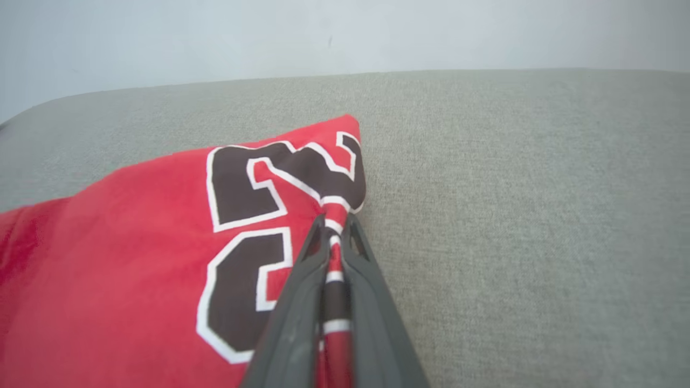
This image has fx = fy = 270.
Input: Estimate the real-world distance between point column 68, row 31 and the garment seen at column 134, row 259. Tell me briefly.
Output: roughly 643 millimetres
Input: Given the garment seen at column 134, row 259 and point column 605, row 26, return the one closer to the camera. Tell me briefly.
Output: The garment seen at column 134, row 259 is closest.
Input: What's nearer the camera in this picture, point column 613, row 310 or point column 62, row 49? Tell me briefly.
Output: point column 613, row 310
Input: What depth would a depth sensor at the camera report for point column 370, row 213? Tell me briefly.
Output: Point column 370, row 213 sits about 158 millimetres away.
Input: How far into the scene is point column 68, row 31, counting from the camera? Tell me briefly.
Output: Depth: 464 millimetres.
Input: Tell me the distance between the camera and point column 166, row 247. Tell me briefly.
Output: I'd say 146 millimetres.
Input: Give me the depth of point column 616, row 343. Tell me briefly.
Output: About 105 millimetres from the camera.
